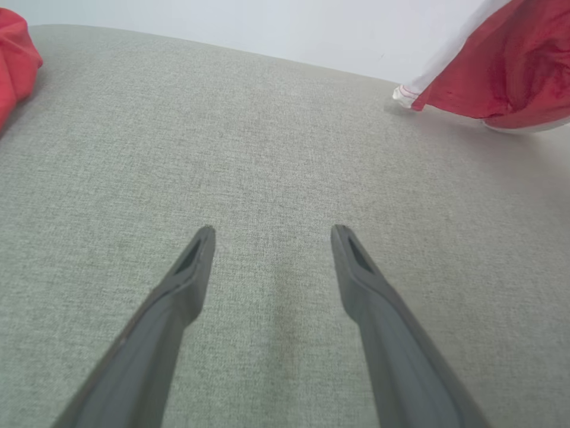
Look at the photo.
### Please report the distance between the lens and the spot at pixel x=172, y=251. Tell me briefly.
6.2 inches or so.

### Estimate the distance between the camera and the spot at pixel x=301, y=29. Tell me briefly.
23.1 inches or so.

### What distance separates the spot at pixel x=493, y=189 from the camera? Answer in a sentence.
It's 10.1 inches away.

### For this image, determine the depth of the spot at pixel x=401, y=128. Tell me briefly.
Looks like 11.8 inches.

